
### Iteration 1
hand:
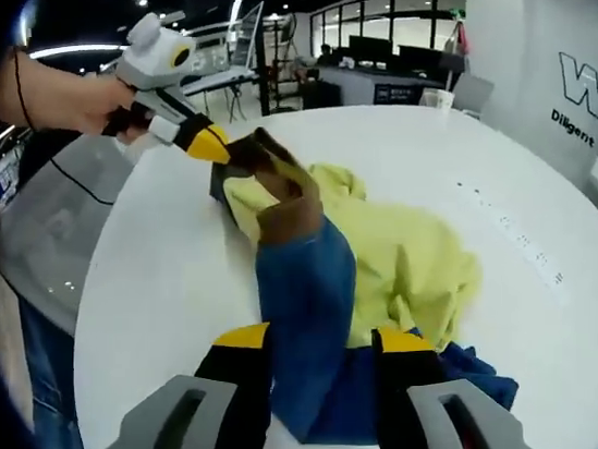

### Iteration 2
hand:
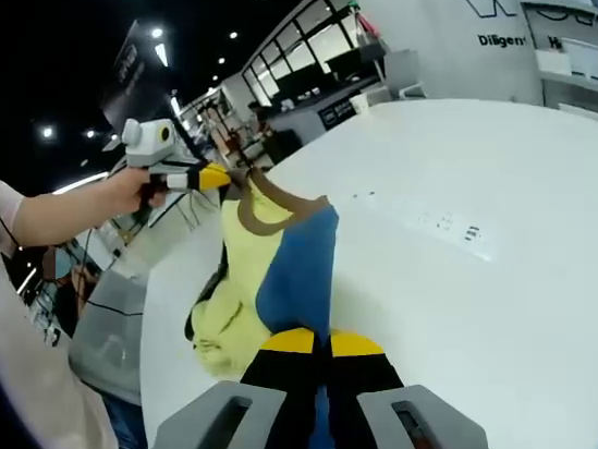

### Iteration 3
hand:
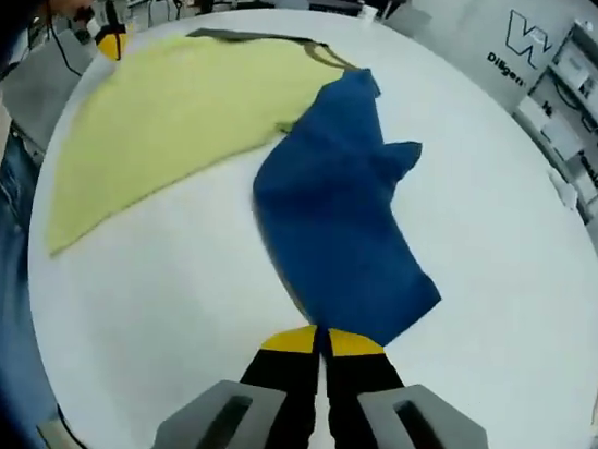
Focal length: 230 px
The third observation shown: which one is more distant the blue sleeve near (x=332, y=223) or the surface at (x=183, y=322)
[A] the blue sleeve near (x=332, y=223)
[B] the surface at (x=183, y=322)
A
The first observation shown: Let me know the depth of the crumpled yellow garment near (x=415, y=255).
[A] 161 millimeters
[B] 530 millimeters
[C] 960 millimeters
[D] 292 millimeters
A
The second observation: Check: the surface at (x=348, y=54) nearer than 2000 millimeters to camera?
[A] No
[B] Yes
A
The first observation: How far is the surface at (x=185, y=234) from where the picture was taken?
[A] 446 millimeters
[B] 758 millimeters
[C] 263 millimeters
C
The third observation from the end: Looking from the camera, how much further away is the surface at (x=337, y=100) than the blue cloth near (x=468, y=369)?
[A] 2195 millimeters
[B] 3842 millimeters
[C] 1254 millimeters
A
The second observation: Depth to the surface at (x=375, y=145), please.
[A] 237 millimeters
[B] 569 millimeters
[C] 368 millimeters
B
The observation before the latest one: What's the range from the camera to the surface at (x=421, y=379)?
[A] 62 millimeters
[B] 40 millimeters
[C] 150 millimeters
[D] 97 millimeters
C
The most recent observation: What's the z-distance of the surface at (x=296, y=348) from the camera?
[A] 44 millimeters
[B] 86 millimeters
B
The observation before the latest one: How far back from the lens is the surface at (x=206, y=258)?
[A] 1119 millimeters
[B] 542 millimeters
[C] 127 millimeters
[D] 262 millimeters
B
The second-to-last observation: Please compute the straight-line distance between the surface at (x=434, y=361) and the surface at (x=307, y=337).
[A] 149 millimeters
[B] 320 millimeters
A
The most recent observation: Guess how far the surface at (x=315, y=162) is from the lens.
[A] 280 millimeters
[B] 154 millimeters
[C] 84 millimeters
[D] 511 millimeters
B
